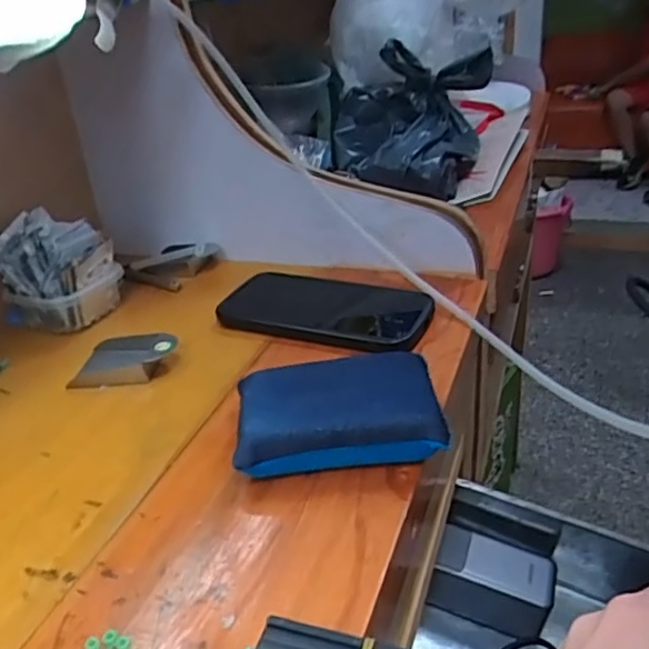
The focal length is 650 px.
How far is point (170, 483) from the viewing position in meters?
0.358

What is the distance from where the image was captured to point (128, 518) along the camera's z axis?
1.112 feet

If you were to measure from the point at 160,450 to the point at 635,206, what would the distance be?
8.872ft

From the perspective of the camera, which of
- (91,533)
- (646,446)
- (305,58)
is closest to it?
(91,533)

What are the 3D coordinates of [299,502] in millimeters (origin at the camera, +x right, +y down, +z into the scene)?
(-13, 92, 334)

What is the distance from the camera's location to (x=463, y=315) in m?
0.475

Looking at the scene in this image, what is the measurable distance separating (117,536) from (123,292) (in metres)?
0.297

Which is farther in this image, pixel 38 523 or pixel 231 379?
pixel 231 379

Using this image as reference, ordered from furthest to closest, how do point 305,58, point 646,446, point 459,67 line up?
1. point 646,446
2. point 305,58
3. point 459,67

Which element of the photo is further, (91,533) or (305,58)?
(305,58)

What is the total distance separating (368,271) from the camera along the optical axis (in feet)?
1.858

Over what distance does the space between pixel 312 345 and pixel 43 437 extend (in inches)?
7.37

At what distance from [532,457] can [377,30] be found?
1.117 metres

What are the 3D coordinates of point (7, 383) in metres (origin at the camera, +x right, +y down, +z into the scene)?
(-0.228, 0.043, 0.465)

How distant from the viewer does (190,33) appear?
51.2 centimetres

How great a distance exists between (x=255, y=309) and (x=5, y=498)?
0.247 metres

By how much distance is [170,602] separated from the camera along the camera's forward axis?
289mm

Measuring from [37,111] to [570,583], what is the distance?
631 millimetres

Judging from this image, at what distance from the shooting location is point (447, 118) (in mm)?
750

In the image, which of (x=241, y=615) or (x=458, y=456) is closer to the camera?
(x=241, y=615)

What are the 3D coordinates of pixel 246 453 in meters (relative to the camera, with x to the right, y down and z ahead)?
(-0.041, 0.068, 0.340)

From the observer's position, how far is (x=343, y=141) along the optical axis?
77.0cm

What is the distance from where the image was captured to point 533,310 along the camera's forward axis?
7.016 feet
